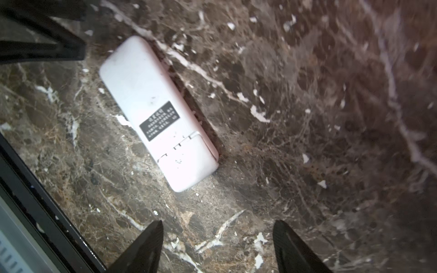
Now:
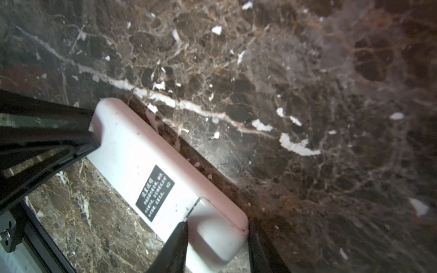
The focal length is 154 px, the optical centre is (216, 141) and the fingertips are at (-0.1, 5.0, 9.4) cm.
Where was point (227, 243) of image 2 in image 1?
[204, 167]
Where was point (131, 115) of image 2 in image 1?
[156, 58]
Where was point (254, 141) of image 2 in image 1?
[235, 106]
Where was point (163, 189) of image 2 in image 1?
[169, 119]
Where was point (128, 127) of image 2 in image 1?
[154, 66]
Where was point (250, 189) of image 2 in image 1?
[225, 136]
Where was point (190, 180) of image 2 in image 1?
[190, 119]
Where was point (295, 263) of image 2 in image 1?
[240, 184]
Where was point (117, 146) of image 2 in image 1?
[139, 77]
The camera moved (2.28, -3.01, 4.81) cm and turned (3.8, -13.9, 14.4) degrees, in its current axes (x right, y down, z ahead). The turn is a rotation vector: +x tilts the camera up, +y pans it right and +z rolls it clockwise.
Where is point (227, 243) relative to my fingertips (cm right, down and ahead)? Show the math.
In image 1: (204, 167)
Lens distortion: small
With the camera's turn undone = (204, 167) rotated by (-3.8, 13.9, -14.4) degrees = (250, 176)
Disparity in y = 176 - 243 = -67 px
Pixels from centre = 176 - 141 = 35 px
Depth = (focal length · move down - pixels from centre · move ahead) / disparity = (154 · (-3.01) - 35 · 4.81) / (-67) = (-463.54 - 168.35) / (-67) = -631.89 / (-67) = 9.4 cm
Right of the camera ≈ 0.7 cm
Down from the camera ≈ 5.9 cm
Offset = (right, down, depth) - fingertips = (0.7, 5.9, 9.4) - (-0.1, 5.0, 9.4) = (0.8, 0.9, 0.0) cm
Between the fingers? yes
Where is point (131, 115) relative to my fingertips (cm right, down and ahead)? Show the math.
In image 1: (156, 58)
Lens distortion: small
With the camera's turn undone = (156, 58) rotated by (-3.8, 13.9, -14.4) degrees = (181, 87)
Disparity in x = 181 - 131 = 50 px
Pixels from centre = 181 - 216 = -35 px
Depth = (focal length · move right - pixels from centre · move ahead) / disparity = (154 · 2.28 - (-35) · 4.81) / 50 = (351.12 - (-168.35)) / 50 = 519.47 / 50 = 10.4 cm
Right of the camera = (x - centre x) · depth / focal length = (131 - 216) · 10.4 / 154 = -5.7 cm
Down from the camera = (y - centre y) · depth / focal length = (115 - 141) · 10.4 / 154 = -1.8 cm
Offset = (right, down, depth) - fingertips = (-5.7, -1.8, 10.4) - (-0.1, 5.0, 9.4) = (-5.6, -6.8, 1.0) cm
Between the fingers? no
